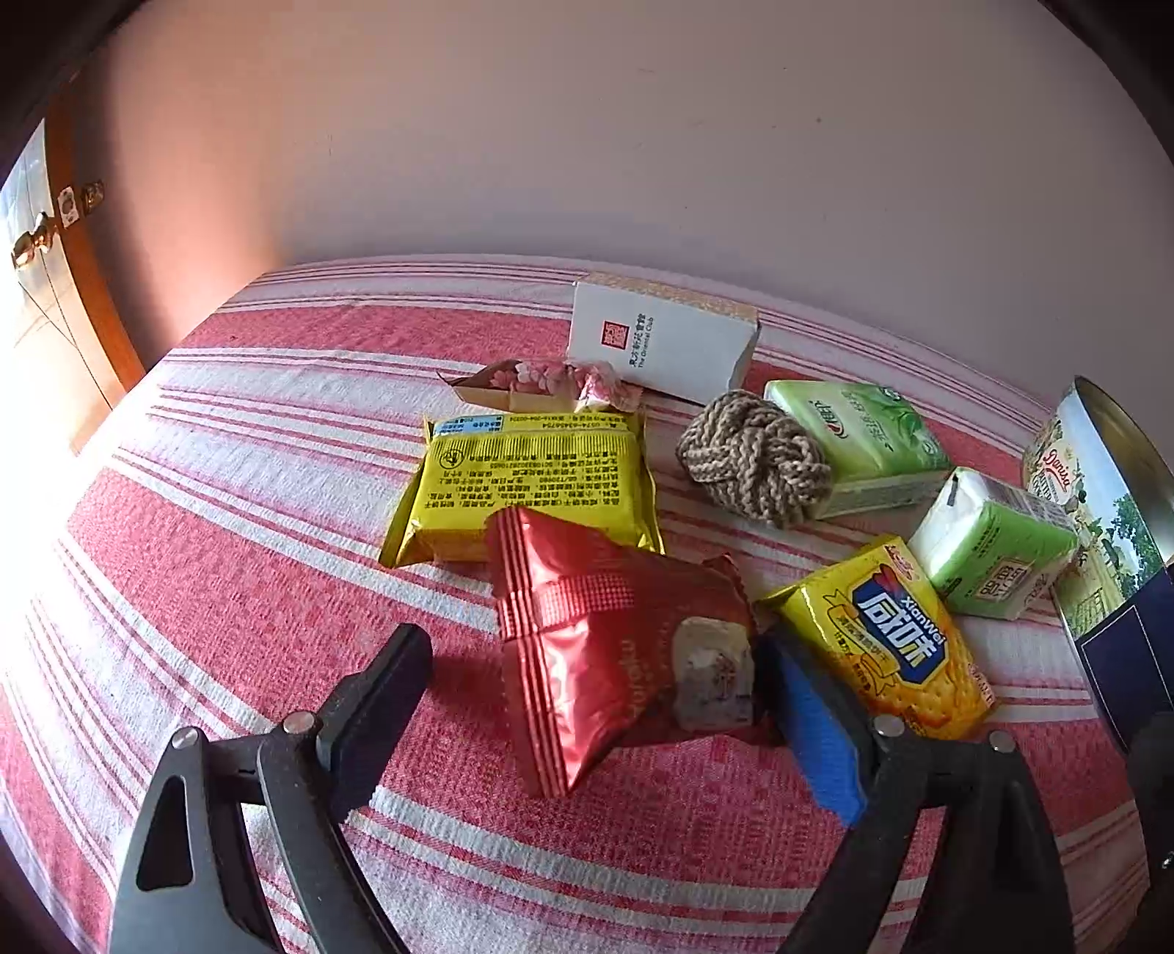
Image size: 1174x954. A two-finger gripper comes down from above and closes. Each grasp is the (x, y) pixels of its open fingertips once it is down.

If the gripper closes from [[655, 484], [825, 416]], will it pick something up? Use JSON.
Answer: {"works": true}

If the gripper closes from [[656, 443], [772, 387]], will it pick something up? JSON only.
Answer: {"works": false, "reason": "slips"}

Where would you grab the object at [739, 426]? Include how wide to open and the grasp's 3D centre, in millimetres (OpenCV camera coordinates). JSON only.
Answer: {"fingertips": [[706, 390], [825, 532]], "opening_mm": 63, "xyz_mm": [53, -15, 132]}

